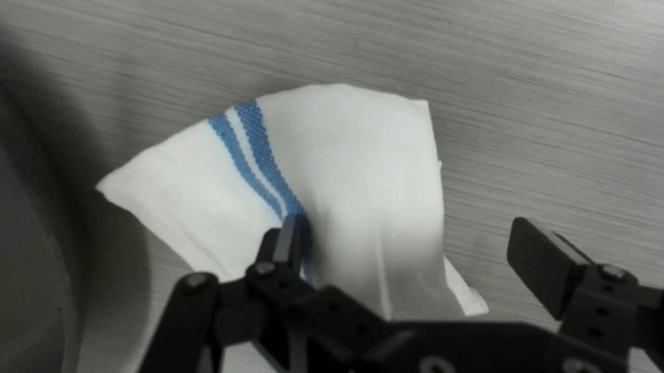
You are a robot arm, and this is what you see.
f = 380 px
**Question:** depth check: the point at (540, 241) beyond the point at (6, 314)? Return a boolean.
**Answer:** false

**Question:** How far into the scene is the point at (401, 273), counting from the camera, in mm?
**Answer:** 153 millimetres

**Question:** distance the point at (189, 190) and the point at (533, 320)
I need it in mm.
**Answer:** 206 millimetres

**Question:** Farther one, the point at (189, 190) or the point at (566, 325)?
**Answer:** the point at (189, 190)

**Question:** Which lies at the greater depth: the point at (313, 88) or the point at (533, 320)?
**Answer:** the point at (533, 320)

